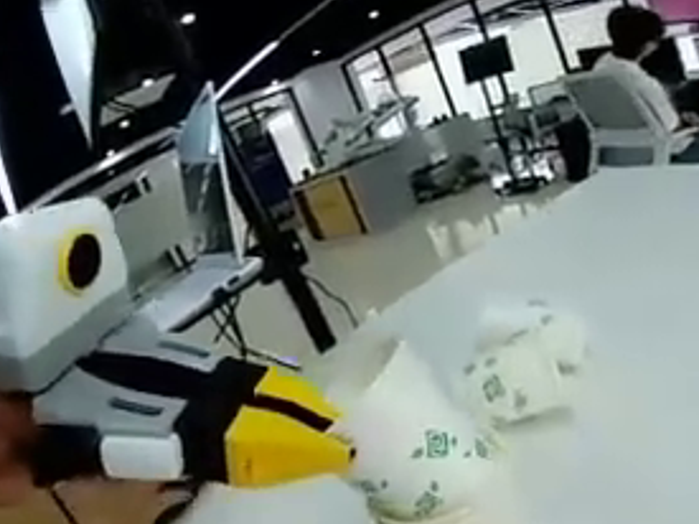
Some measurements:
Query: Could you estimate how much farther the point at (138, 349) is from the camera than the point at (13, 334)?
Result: 55 mm
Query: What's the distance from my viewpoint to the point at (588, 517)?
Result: 274 mm
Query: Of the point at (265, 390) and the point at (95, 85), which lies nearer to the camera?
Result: the point at (265, 390)
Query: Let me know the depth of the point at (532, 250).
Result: 787 mm
